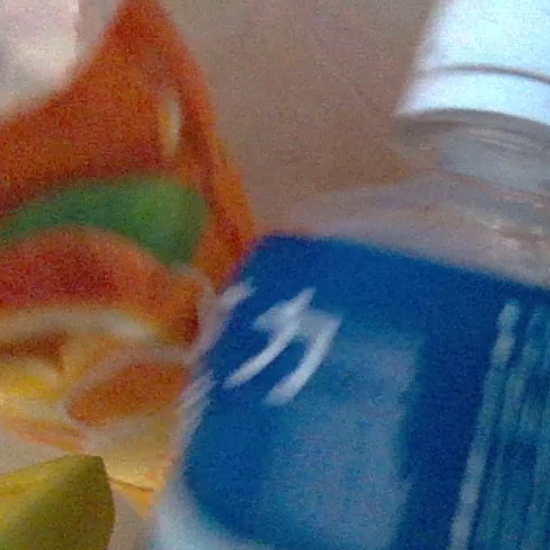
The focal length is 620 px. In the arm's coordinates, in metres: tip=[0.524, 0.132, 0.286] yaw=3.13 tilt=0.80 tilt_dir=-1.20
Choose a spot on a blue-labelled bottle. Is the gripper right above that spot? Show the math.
Blue-labelled bottle: pixel (445, 434)
Spot straight below the gripper: (365, 484)
Gap right in the image ≈ 0.021 m
Gap up in the image ≈ 0.007 m
Image right, in the arm's axes = (cos(yaw), sin(yaw)) = (cos(3.13), sin(3.13)) = (-1.000, 0.012)
Image up, in the arm's axes = (-sin(yaw), cos(yaw)) = (-0.012, -1.000)
Move = gap right × image right + gap up × image up = 0.021 × (-1.000, 0.012) + 0.007 × (-0.012, -1.000) = (-0.021, -0.007) m
Goal = tip + move = (0.524, 0.132) + (-0.021, -0.007) = (0.503, 0.125) m
Length of the move = √((-0.021)² + (-0.007)²) = 0.022 m
Lined up (within 0.02 m)? 0.022 ≥ 0.02, so no
